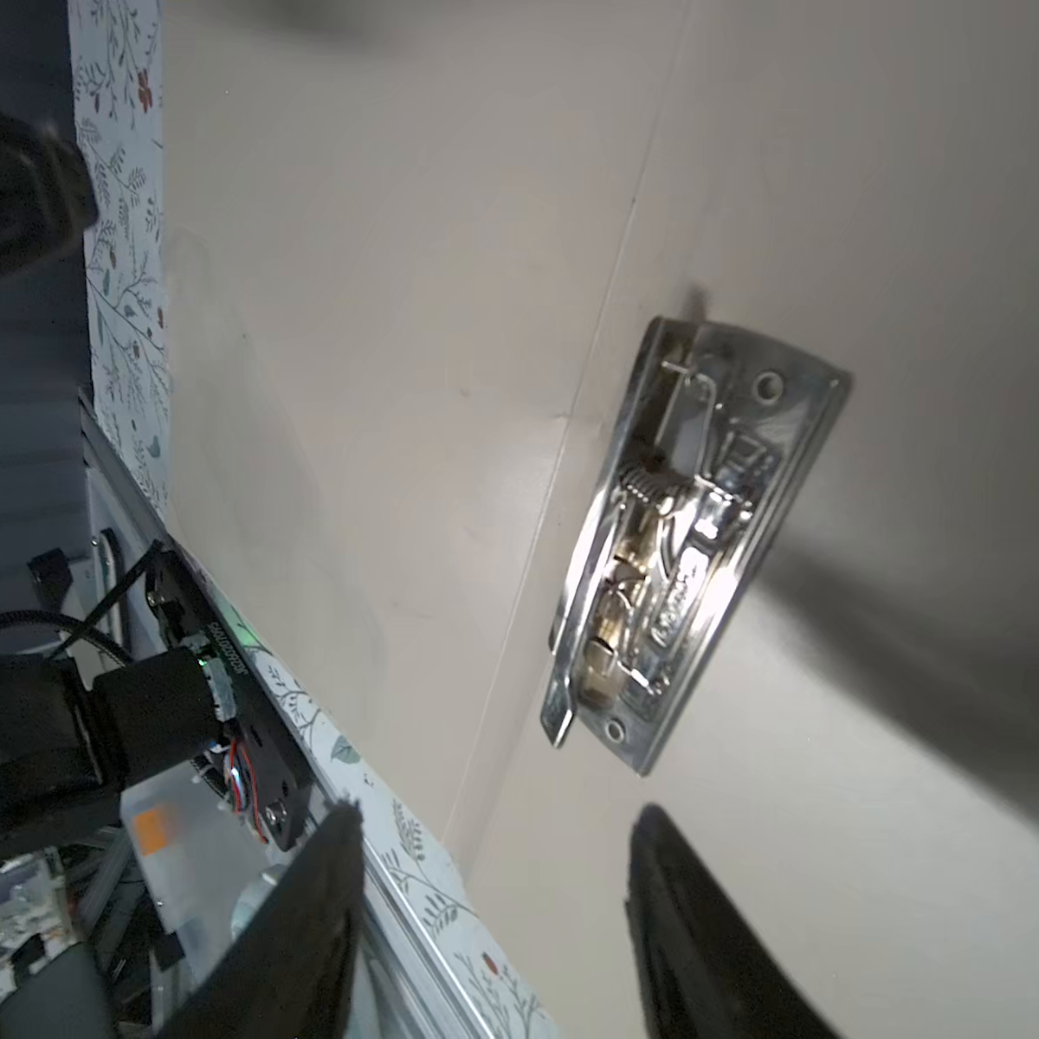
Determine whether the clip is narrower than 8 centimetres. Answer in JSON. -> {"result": true}
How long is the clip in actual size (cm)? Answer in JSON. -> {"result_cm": 10.6}
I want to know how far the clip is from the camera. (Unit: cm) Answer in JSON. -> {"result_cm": 13.2}
